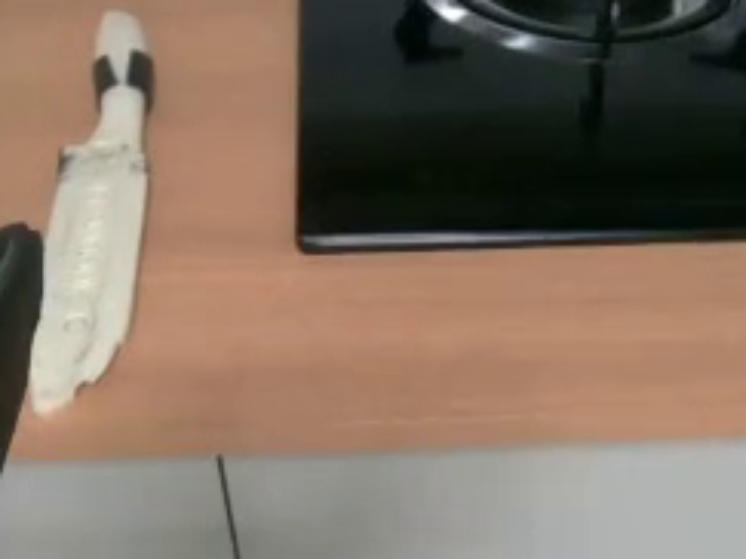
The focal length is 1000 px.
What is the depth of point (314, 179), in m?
0.44
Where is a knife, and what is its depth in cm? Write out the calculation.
Pixel: (99, 250)
Edge pixels: (53, 209), (145, 222)
Size in the image = sqrt((145 - 53)^2 + (222 - 209)^2) = 93 px
Physical size: about 3.7 cm
Distance from the camera = focal length * physical size / size in the image = 1000 * 3.7 / 93 = 39.8 cm
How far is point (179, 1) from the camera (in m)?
0.55
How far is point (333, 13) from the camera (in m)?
0.53
